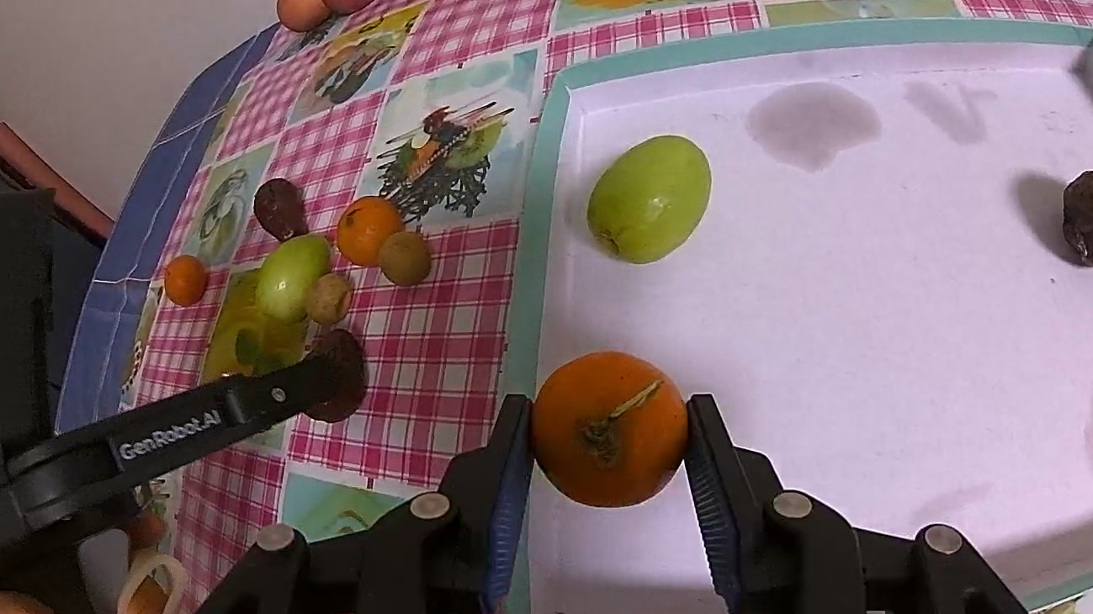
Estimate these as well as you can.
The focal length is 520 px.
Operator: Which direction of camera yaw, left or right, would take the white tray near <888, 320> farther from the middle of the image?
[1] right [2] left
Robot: [2]
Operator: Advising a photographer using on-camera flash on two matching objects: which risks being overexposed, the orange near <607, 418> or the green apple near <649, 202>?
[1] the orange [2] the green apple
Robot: [1]
